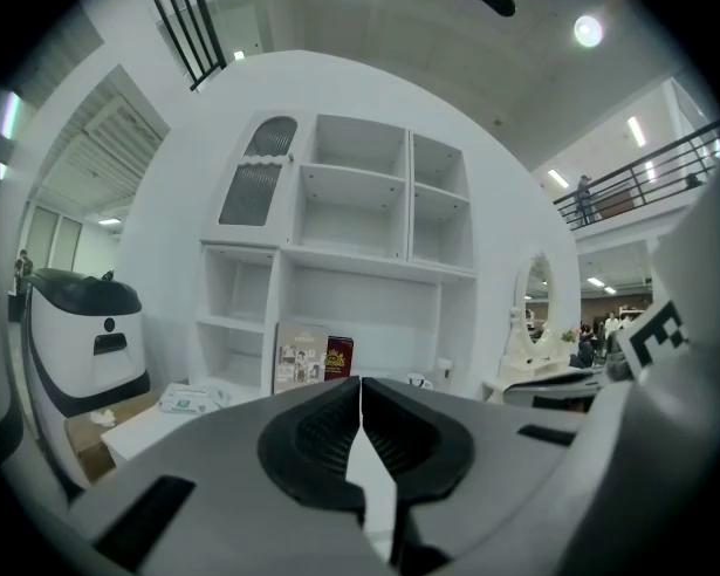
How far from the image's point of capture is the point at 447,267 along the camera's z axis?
582 mm

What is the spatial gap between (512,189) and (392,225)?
1.196m

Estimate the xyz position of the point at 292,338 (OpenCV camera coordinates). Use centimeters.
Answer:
(-22.8, 17.1, 55.9)

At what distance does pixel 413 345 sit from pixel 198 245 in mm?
972

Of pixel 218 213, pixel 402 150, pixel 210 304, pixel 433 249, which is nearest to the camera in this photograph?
pixel 218 213

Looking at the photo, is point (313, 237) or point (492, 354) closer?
point (313, 237)

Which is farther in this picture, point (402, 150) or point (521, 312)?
point (521, 312)

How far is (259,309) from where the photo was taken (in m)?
0.711

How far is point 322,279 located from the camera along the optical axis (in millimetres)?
773

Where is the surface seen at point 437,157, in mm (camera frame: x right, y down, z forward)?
(392, -665, 737)

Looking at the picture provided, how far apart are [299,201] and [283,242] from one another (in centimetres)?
20.8

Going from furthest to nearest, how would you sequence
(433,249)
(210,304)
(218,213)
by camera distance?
(433,249) > (210,304) > (218,213)

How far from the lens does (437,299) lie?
2.739ft

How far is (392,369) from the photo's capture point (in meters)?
0.777

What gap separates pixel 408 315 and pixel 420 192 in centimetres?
54.1

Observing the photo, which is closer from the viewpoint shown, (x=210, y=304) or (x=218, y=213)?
(x=218, y=213)

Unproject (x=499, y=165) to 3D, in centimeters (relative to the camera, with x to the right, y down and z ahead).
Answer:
(110.7, -97.5, 102.1)

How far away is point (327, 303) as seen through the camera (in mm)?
767

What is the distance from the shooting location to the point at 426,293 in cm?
83.3

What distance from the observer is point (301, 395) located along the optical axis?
0.080m

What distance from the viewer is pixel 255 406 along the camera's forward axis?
64 mm

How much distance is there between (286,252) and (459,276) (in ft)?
2.043

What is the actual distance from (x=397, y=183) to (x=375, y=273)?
0.373m
